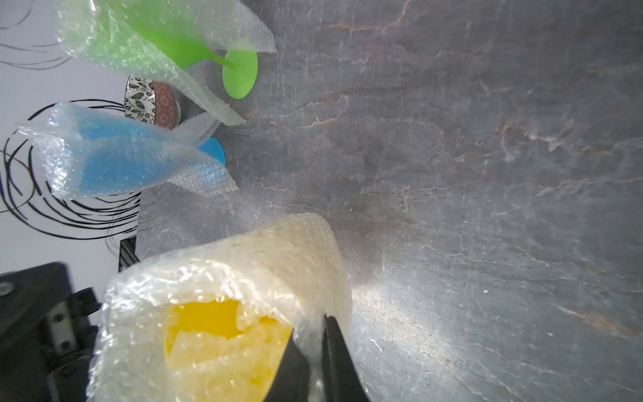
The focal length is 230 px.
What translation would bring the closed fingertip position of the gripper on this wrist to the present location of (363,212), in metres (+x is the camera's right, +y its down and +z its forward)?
(0.052, -0.038, 0.151)

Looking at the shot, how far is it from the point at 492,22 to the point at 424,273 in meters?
0.21

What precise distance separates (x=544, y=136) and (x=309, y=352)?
0.22m

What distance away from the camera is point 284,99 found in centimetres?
28.9

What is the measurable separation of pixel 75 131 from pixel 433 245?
34.0cm

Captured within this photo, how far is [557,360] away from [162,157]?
0.42m

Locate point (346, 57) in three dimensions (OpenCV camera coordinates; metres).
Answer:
(0.034, -0.144, 0.242)

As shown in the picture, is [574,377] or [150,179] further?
[150,179]

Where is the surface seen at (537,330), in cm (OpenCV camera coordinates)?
(17.7, 9.7, 17.9)

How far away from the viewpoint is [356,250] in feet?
0.83

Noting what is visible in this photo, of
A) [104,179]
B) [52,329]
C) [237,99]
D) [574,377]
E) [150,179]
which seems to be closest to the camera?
[52,329]

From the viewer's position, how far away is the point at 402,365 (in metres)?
0.24

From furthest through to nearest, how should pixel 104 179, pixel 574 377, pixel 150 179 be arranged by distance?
pixel 150 179 → pixel 104 179 → pixel 574 377

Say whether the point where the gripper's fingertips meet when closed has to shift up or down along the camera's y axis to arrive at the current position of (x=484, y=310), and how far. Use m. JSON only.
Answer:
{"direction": "down", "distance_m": 0.039}

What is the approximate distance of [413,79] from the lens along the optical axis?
0.690ft

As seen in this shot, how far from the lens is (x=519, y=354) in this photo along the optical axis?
186 millimetres

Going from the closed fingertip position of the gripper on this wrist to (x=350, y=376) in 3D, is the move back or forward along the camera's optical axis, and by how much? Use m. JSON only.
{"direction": "back", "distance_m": 0.032}

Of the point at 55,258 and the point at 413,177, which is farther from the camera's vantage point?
the point at 55,258

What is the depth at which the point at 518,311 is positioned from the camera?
18.4 cm

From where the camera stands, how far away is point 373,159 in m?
0.24

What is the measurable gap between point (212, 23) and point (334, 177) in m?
0.21

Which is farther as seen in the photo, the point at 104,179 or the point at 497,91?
the point at 104,179

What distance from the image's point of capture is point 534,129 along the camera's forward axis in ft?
0.56

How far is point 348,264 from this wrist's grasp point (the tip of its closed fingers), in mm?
171

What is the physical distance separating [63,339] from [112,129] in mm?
179

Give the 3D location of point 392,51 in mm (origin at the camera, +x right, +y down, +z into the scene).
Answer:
(75, -134, 218)

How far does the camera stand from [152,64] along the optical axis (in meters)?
0.21
